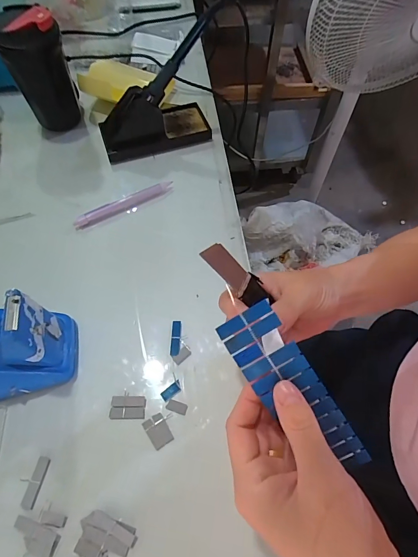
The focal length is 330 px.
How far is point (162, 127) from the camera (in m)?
0.463
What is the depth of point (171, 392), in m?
0.331
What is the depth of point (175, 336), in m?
0.358
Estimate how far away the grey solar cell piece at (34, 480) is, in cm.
29.5
